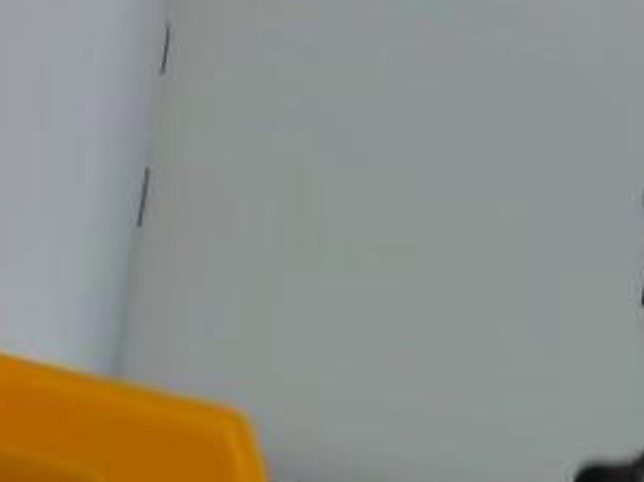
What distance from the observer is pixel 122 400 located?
1.936 ft

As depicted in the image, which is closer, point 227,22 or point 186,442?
point 186,442

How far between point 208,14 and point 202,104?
0.064m

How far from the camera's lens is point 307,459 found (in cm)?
92.9

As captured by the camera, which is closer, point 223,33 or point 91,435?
point 91,435

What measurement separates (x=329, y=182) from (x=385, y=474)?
0.681ft

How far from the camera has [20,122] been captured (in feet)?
2.511

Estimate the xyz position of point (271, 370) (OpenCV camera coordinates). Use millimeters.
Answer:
(-36, 93, 935)

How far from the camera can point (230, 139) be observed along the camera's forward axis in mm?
942

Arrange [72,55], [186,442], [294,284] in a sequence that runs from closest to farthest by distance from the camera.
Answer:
1. [186,442]
2. [72,55]
3. [294,284]

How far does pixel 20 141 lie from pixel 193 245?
21.0 cm

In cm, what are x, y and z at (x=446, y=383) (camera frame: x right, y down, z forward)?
(8.5, 9.8, 90.0)

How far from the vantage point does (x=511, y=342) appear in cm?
88.7

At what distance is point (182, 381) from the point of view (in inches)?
37.60

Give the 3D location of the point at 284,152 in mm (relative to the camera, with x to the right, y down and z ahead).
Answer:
(-27, -62, 930)

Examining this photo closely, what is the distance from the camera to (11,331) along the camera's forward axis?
801mm

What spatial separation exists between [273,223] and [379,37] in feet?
0.485

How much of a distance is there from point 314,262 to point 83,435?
0.353 m

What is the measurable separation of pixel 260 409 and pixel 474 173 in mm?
226

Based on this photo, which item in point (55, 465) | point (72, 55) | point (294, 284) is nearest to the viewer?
point (55, 465)

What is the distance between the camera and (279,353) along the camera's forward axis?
0.934 m

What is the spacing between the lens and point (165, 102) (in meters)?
0.955

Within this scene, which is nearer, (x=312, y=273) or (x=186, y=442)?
(x=186, y=442)
